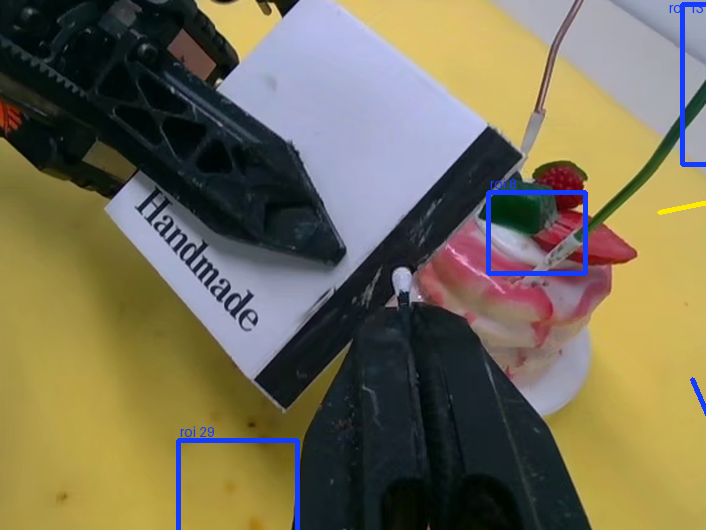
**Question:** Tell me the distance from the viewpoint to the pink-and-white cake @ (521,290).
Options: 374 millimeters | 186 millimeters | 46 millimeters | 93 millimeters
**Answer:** 186 millimeters

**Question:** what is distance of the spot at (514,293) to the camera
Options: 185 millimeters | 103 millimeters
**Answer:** 185 millimeters

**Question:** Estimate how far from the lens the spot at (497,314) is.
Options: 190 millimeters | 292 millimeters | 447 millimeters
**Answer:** 190 millimeters

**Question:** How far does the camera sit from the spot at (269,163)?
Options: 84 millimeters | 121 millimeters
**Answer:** 121 millimeters

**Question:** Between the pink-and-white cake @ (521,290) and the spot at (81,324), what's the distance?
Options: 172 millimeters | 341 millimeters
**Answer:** 172 millimeters

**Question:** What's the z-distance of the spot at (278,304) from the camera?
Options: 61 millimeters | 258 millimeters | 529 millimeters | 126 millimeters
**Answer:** 126 millimeters

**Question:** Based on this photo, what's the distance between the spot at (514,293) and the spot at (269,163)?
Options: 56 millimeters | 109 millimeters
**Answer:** 109 millimeters

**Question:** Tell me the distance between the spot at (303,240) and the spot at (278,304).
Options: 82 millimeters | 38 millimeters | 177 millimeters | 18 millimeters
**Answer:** 18 millimeters

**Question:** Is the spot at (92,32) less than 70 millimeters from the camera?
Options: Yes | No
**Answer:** No

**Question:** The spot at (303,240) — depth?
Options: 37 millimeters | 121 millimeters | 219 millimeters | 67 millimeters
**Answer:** 121 millimeters

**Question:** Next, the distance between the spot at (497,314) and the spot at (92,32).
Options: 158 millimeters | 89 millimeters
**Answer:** 158 millimeters

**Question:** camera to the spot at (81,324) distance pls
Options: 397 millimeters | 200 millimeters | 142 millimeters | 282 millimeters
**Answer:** 200 millimeters

